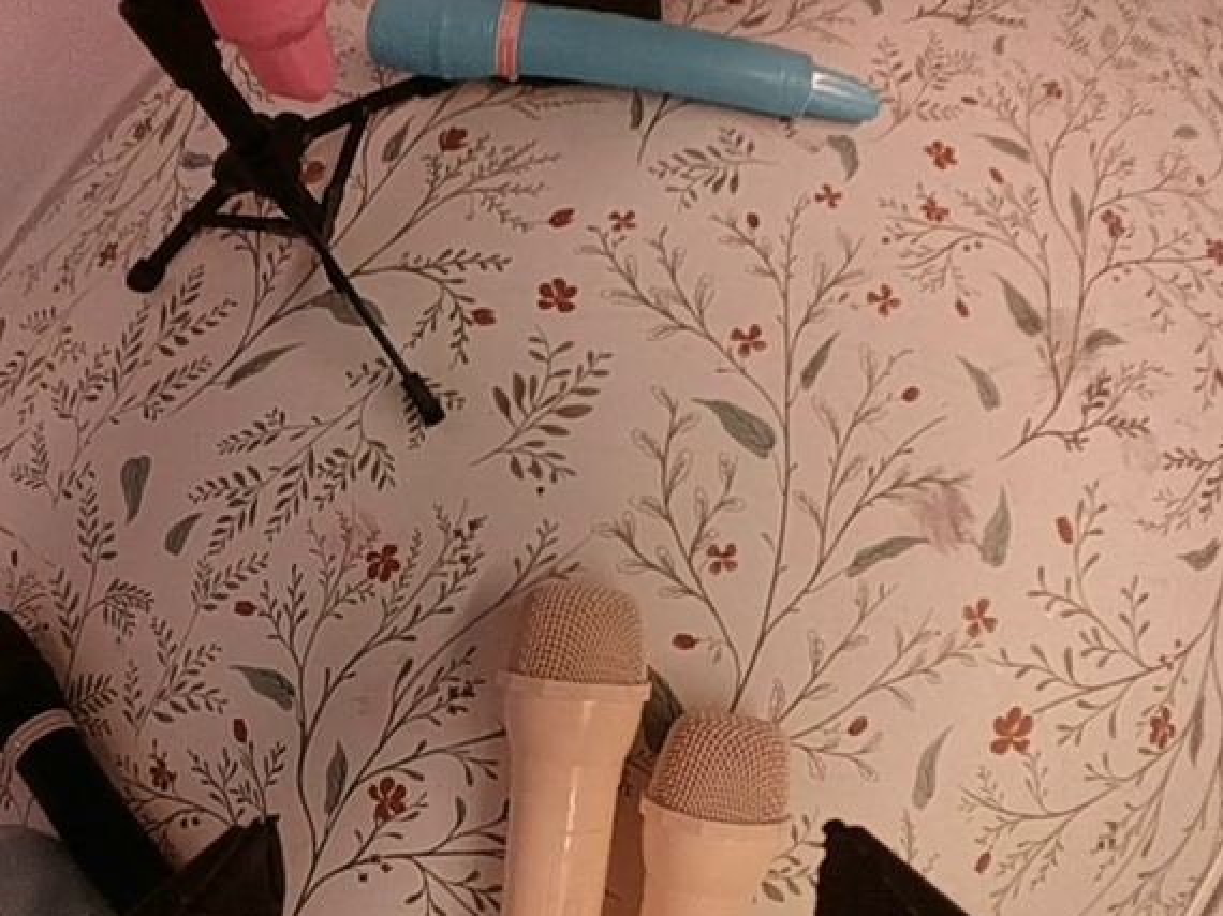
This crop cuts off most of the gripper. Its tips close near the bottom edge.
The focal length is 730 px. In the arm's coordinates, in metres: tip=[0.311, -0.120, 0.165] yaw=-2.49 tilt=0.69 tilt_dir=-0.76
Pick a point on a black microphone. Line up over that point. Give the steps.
Black microphone: at (13, 693)
Going straight down, the gripper lands at: (600, 765)
Offset right in the image ≈ -0.248 m
Offset up in the image ≈ 0.008 m
Image right, in the arm's axes = (cos(yaw), sin(yaw)) = (cos(-2.49), sin(-2.49)) = (-0.795, -0.606)
Image up, in the arm's axes = (-sin(yaw), cos(yaw)) = (0.606, -0.795)
Move = offset right × image right + offset up × image up = -0.248 × (-0.795, -0.606) + 0.008 × (0.606, -0.795) = (0.202, 0.144) m
Target = tip + move = (0.311, -0.120) + (0.202, 0.144) = (0.513, 0.024) m
Distance to move = √(0.202² + 0.144²) = 0.248 m
Lined up before the move (within 0.02 m)? 0.248 ≥ 0.02, so no
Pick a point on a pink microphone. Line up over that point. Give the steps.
Pink microphone: at (280, 35)
Going straight down, the gripper lands at: (600, 765)
Offset right in the image ≈ -0.064 m
Offset up in the image ≈ 0.173 m
Image right, in the arm's axes = (cos(yaw), sin(yaw)) = (cos(-2.49), sin(-2.49)) = (-0.795, -0.606)
Image up, in the arm's axes = (-sin(yaw), cos(yaw)) = (0.606, -0.795)
Move = offset right × image right + offset up × image up = -0.064 × (-0.795, -0.606) + 0.173 × (0.606, -0.795) = (0.156, -0.099) m
Target = tip + move = (0.311, -0.120) + (0.156, -0.099) = (0.467, -0.219) m
Distance to move = √(0.156² + (-0.099)²) = 0.185 m
Lined up before the move (within 0.02 m)? 0.185 ≥ 0.02, so no
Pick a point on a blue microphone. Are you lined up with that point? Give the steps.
Blue microphone: at (455, 39)
Going straight down, the gripper lands at: (600, 765)
Offset right in the image ≈ -0.053 m
Offset up in the image ≈ 0.290 m
Image right, in the arm's axes = (cos(yaw), sin(yaw)) = (cos(-2.49), sin(-2.49)) = (-0.795, -0.606)
Image up, in the arm's axes = (-sin(yaw), cos(yaw)) = (0.606, -0.795)
Move = offset right × image right + offset up × image up = -0.053 × (-0.795, -0.606) + 0.290 × (0.606, -0.795) = (0.218, -0.198) m
Target = tip + move = (0.311, -0.120) + (0.218, -0.198) = (0.529, -0.318) m
Distance to move = √(0.218² + (-0.198)²) = 0.294 m
Lined up (within 0.02 m)? 0.294 ≥ 0.02, so no
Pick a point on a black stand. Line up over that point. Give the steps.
Black stand: at (260, 164)
Going straight down, the gripper lands at: (600, 765)
Offset right in the image ≈ -0.118 m
Offset up in the image ≈ 0.210 m
Image right, in the arm's axes = (cos(yaw), sin(yaw)) = (cos(-2.49), sin(-2.49)) = (-0.795, -0.606)
Image up, in the arm's axes = (-sin(yaw), cos(yaw)) = (0.606, -0.795)
Move = offset right × image right + offset up × image up = -0.118 × (-0.795, -0.606) + 0.210 × (0.606, -0.795) = (0.221, -0.095) m
Target = tip + move = (0.311, -0.120) + (0.221, -0.095) = (0.532, -0.215) m
Distance to move = √(0.221² + (-0.095)²) = 0.241 m
Lined up before the move (within 0.02 m)? 0.241 ≥ 0.02, so no
